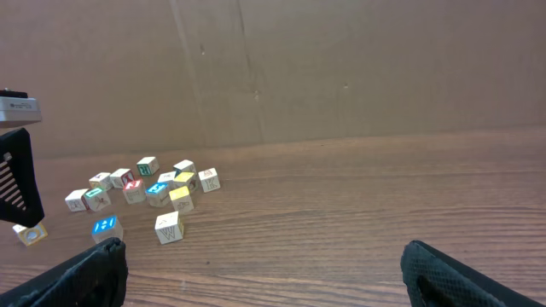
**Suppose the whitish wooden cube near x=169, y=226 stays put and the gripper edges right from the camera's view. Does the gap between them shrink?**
no

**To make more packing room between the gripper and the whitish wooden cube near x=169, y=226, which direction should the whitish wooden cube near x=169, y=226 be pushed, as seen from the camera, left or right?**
left

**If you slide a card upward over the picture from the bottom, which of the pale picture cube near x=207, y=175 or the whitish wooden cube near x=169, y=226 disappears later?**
the pale picture cube

